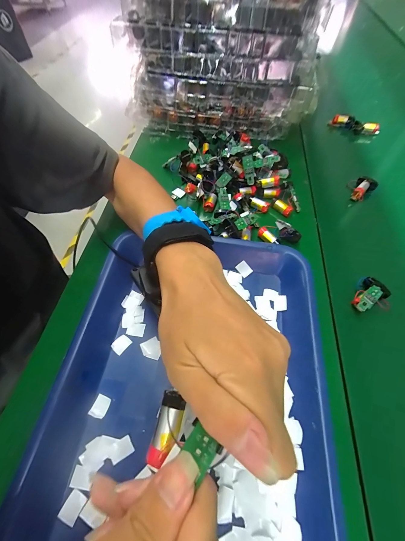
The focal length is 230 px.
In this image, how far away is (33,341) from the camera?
307 mm

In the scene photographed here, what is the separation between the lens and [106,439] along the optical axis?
0.22m

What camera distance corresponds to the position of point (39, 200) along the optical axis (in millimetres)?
249

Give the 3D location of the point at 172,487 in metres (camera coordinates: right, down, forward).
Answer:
(-0.013, 0.092, 0.100)

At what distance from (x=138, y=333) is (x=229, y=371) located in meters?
0.18

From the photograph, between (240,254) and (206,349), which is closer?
(206,349)

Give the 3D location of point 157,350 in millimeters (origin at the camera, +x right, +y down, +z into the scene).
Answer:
(-50, 88, 259)

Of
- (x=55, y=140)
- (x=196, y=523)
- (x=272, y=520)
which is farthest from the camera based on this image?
(x=55, y=140)

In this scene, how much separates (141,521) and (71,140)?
295 mm

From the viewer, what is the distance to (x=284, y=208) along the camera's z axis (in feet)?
1.24

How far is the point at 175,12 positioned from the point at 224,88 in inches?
4.88

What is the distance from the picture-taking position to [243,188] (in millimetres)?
393

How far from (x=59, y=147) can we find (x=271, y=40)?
1.093ft

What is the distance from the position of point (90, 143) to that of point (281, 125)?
376 millimetres

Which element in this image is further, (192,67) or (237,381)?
(192,67)

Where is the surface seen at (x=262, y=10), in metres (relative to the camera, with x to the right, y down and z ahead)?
(0.087, -0.380, 0.343)

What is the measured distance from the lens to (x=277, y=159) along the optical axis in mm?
369

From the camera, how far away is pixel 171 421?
13.1 cm

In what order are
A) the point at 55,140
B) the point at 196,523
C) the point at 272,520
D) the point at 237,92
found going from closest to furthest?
the point at 196,523 → the point at 272,520 → the point at 55,140 → the point at 237,92

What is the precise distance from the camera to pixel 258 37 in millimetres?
351

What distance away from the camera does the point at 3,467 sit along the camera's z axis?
0.702 ft

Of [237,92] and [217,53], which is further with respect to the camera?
[237,92]

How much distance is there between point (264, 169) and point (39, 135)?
31.4cm
